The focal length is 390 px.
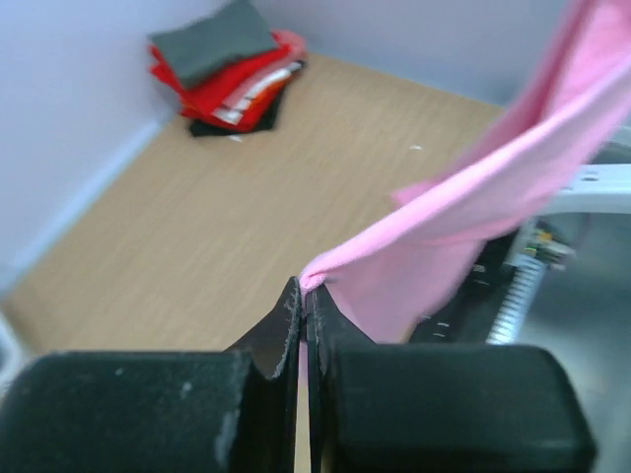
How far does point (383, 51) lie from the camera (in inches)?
33.87

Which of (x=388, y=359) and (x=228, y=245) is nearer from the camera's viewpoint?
(x=388, y=359)

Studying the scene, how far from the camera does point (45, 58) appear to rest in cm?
67.1

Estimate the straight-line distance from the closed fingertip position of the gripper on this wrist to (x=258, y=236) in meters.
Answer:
0.576

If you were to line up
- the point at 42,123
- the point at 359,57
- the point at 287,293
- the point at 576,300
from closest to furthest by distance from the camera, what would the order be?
the point at 287,293 < the point at 576,300 < the point at 42,123 < the point at 359,57

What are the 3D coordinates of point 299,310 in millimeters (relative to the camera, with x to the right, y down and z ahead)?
(-5, 20, 108)

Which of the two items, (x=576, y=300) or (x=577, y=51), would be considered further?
(x=576, y=300)

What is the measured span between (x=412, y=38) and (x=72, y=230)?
810 millimetres

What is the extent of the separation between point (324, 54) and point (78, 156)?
613 mm

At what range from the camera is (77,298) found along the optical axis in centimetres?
72.0

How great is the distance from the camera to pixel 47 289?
2.433 ft

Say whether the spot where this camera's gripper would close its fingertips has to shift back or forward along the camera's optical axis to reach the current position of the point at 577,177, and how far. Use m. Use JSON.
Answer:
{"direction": "forward", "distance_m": 0.332}

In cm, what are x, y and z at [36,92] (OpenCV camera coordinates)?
(-49.8, -26.1, 68.1)

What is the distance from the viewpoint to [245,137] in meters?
0.836

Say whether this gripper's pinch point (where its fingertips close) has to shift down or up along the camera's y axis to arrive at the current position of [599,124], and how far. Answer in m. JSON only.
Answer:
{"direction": "up", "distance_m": 0.087}

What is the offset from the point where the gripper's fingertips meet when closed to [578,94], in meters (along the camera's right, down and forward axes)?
(0.152, -0.100, 0.067)

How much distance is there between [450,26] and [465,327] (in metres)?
0.557

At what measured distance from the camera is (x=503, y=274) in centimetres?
60.5

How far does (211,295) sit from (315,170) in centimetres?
30.7

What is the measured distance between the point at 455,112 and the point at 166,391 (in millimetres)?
839

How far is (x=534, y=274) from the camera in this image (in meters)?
0.597

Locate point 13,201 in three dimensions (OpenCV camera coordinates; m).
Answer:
(-0.574, -0.070, 0.724)

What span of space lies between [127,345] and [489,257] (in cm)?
62.2

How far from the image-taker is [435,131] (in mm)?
760

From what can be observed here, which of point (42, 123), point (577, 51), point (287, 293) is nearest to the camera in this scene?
point (287, 293)

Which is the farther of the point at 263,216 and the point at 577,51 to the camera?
the point at 263,216

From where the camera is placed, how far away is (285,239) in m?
0.702
